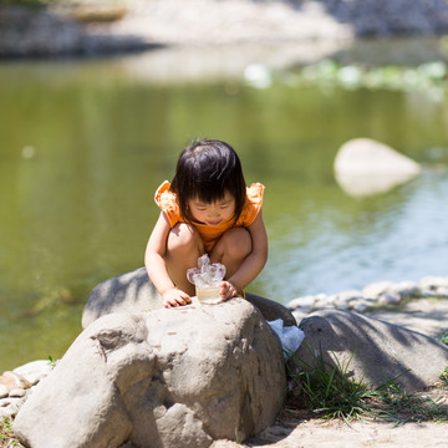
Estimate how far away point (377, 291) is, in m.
6.684
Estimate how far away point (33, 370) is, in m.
5.012
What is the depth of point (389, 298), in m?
6.299
